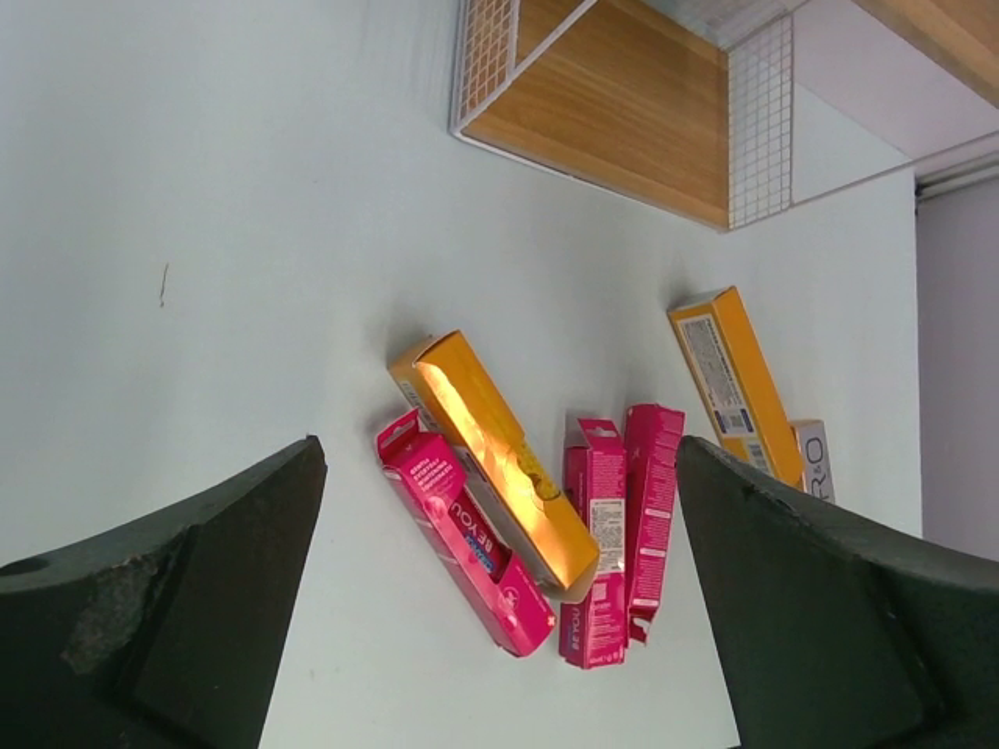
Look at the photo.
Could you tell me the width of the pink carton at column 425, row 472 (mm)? 38 millimetres
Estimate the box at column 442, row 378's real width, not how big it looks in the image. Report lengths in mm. 47 millimetres
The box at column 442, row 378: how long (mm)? 204 millimetres
